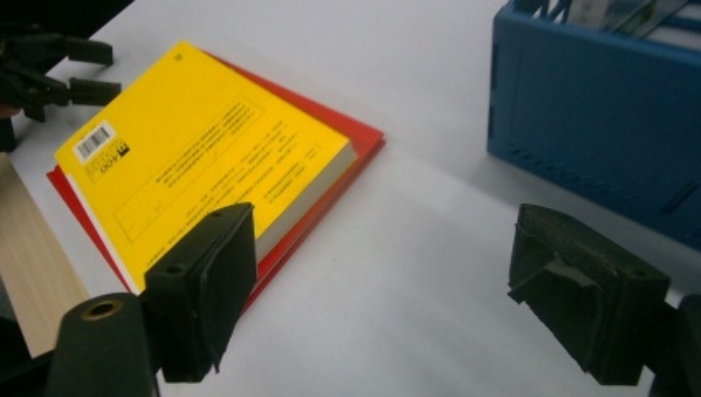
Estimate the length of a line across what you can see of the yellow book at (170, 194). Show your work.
Physical size ≈ 14.5 cm
Opposite edges: (108, 250), (278, 98)
Apparent size = sqrt((278 - 108)^2 + (250 - 98)^2) = 228 px
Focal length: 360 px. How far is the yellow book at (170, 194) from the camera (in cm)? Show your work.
Depth = focal length * physical size / apparent size = 360 * 14.5 / 228 = 22.9 cm
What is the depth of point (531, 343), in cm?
15.7
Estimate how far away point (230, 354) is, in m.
0.20
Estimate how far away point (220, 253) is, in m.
0.07
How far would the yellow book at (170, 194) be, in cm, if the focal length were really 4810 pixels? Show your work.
Depth = focal length * physical size / apparent size = 4810 * 14.5 / 228 = 305.9 cm
